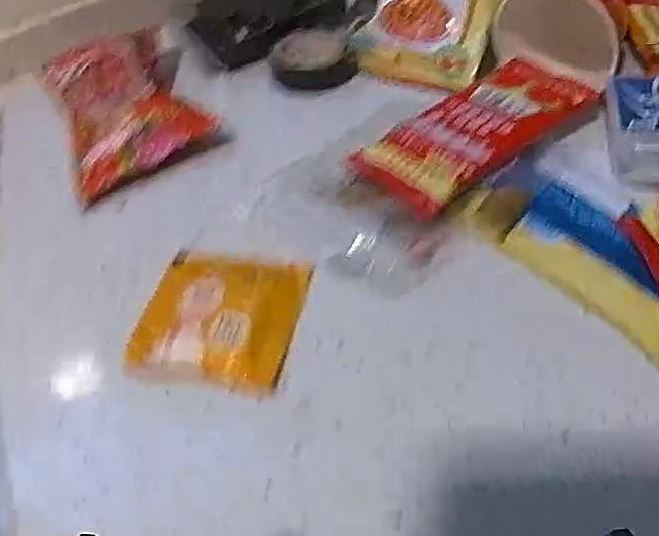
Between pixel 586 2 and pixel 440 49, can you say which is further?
pixel 440 49

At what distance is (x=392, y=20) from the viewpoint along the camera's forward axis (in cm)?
34.8

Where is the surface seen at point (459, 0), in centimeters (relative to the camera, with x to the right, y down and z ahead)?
(7.3, -15.8, 33.2)

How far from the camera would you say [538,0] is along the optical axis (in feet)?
0.997

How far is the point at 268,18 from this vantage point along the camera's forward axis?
1.185 ft

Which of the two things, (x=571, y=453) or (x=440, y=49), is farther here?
(x=440, y=49)

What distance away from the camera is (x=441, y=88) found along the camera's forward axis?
337 mm

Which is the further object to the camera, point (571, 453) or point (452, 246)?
point (452, 246)

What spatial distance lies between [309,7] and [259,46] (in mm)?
40

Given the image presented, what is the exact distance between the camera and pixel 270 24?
35.8 cm

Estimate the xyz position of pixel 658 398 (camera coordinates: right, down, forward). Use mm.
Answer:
(122, 45, 203)

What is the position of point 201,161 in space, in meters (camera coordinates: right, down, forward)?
(-0.065, -0.056, 0.311)

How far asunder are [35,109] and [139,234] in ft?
0.573

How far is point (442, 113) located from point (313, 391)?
15.9cm

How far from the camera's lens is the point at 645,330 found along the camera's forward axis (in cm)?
22.0

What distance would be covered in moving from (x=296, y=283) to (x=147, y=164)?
110 mm

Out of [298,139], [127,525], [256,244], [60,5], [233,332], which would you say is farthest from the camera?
[60,5]

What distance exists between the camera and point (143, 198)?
0.296 meters

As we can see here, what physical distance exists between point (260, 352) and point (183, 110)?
0.155 meters

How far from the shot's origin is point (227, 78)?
368 millimetres

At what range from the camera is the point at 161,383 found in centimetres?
22.3

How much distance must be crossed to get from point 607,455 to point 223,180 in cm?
21.1

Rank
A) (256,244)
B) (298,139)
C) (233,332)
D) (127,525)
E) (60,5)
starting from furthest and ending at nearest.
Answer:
(60,5) → (298,139) → (256,244) → (233,332) → (127,525)
